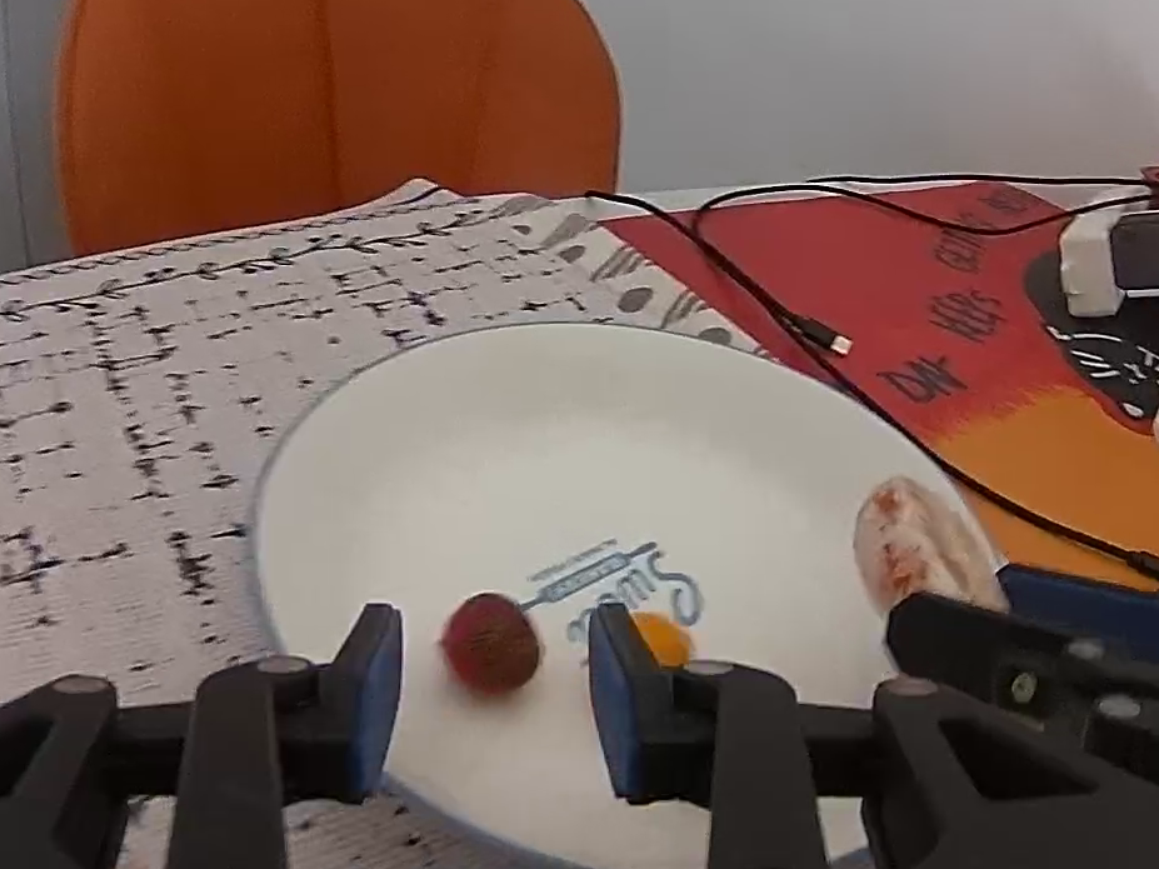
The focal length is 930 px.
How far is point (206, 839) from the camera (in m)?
0.066
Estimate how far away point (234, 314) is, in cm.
37.3
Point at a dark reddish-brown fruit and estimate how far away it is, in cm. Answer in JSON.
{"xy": [491, 645], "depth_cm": 22.3}
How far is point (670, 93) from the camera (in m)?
1.124
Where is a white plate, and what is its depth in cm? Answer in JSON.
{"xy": [554, 465], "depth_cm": 30.2}
